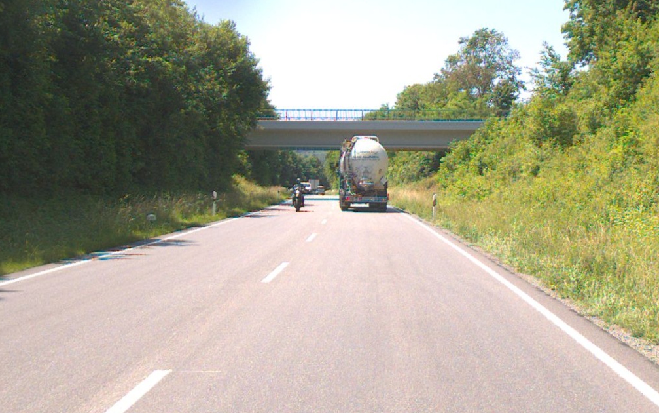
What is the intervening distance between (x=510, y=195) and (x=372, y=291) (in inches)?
1487

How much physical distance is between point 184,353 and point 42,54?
24.5 meters

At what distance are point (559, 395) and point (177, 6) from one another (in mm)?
43491

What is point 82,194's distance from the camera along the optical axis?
3896 centimetres

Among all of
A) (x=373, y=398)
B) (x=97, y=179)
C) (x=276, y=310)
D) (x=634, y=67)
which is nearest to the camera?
(x=373, y=398)

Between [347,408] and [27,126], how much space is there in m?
27.6

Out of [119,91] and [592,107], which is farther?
[592,107]

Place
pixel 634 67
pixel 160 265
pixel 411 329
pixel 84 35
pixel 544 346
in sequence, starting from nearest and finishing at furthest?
pixel 544 346 < pixel 411 329 < pixel 160 265 < pixel 84 35 < pixel 634 67

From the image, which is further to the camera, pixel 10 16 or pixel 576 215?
pixel 576 215

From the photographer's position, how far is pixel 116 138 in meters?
44.7

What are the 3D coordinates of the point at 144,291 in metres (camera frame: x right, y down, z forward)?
(-2.57, 1.13, 15.05)

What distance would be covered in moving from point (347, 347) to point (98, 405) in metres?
3.05

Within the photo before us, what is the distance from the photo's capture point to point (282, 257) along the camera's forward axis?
72.5ft

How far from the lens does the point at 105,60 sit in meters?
41.3

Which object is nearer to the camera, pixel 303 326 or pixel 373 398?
pixel 373 398

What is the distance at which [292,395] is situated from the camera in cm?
767

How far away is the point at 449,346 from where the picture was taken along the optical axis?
990cm

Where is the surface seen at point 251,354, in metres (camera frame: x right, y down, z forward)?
(-0.68, 1.24, 9.45)

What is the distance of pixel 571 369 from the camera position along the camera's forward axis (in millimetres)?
8653

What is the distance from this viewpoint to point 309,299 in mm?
13954

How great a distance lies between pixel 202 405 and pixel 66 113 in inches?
1096

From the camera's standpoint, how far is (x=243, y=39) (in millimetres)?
75220

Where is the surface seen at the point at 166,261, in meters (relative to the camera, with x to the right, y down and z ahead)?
(-3.12, 1.00, 20.64)
